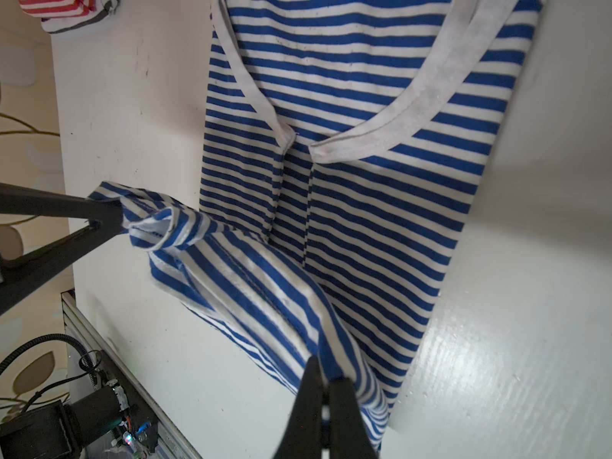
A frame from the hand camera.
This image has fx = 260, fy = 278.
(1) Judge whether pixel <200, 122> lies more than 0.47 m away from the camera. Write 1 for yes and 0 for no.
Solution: 0
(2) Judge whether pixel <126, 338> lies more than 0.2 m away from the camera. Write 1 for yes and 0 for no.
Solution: 1
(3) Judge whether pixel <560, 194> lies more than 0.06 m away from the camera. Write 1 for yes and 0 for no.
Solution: 1
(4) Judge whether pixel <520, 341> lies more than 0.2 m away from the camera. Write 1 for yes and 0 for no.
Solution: 0
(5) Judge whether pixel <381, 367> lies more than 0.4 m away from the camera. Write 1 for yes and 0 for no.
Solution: 0
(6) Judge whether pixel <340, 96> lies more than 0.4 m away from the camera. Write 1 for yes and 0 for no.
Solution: 0
